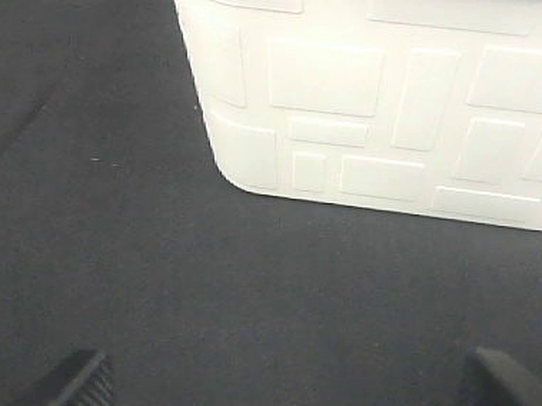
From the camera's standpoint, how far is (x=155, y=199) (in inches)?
15.52

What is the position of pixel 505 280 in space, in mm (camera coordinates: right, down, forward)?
(119, 39, 360)

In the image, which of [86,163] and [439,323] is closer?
[439,323]

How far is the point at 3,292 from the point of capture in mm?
364

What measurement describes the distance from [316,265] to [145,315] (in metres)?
0.090

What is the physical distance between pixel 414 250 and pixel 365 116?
9.2cm

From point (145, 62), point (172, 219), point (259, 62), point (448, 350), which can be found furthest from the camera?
point (145, 62)

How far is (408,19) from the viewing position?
0.855 ft

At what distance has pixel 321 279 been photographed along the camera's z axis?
1.193 feet

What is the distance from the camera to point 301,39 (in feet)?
0.914

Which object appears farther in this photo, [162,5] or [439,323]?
[162,5]

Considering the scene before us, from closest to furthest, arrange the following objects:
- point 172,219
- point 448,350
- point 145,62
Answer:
point 448,350 → point 172,219 → point 145,62

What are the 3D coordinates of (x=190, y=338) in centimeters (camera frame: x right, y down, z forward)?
(-3.9, 6.6, 34.8)

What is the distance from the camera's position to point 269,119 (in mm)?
329

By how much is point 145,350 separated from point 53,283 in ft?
0.204

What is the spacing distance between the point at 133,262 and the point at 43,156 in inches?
3.61

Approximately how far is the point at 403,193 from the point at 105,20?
0.240m

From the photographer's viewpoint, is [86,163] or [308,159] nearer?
[308,159]

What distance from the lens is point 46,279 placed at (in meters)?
0.368

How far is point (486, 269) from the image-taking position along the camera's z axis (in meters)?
0.364

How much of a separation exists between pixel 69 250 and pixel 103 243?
0.059ft

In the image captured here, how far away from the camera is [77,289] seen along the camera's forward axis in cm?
36.4

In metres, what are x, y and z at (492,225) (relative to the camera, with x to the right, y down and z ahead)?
(0.117, 0.012, 0.377)
